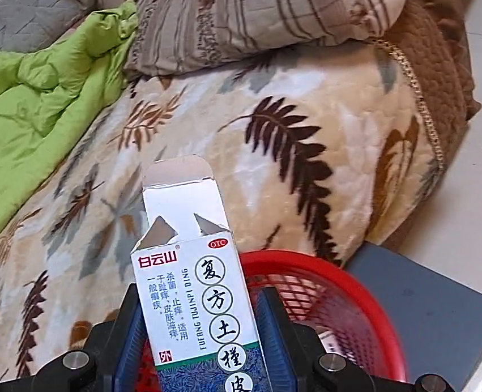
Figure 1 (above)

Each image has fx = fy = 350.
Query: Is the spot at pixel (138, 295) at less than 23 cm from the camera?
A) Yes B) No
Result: A)
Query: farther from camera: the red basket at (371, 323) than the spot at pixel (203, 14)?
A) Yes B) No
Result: B)
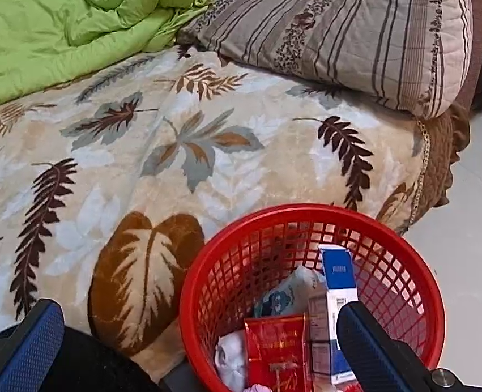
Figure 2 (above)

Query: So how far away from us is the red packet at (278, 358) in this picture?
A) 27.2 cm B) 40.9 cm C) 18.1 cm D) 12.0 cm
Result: A)
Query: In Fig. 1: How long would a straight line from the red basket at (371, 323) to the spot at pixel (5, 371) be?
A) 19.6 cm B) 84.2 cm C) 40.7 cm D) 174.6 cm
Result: C)
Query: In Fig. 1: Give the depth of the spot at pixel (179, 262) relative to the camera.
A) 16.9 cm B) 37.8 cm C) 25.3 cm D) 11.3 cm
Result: D)
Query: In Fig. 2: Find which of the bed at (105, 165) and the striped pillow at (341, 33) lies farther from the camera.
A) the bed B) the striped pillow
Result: B)
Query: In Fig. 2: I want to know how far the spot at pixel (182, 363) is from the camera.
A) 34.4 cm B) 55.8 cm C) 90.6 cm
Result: A)
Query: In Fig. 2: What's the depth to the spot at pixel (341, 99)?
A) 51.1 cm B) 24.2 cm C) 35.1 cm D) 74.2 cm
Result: A)
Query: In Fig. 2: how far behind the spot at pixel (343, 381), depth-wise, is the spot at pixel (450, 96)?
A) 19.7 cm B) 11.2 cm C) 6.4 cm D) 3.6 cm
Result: A)
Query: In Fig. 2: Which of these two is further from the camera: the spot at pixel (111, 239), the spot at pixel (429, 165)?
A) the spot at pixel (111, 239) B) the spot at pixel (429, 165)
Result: B)
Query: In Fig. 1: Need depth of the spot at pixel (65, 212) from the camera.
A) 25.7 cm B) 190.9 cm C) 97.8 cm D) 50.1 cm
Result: D)
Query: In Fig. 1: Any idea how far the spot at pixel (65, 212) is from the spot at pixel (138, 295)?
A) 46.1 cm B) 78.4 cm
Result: A)
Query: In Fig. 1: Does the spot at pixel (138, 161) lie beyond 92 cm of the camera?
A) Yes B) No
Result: B)
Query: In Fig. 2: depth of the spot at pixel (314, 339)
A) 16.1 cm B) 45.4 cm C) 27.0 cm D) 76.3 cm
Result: C)
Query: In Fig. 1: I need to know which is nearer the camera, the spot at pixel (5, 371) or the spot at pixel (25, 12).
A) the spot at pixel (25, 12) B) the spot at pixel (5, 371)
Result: B)
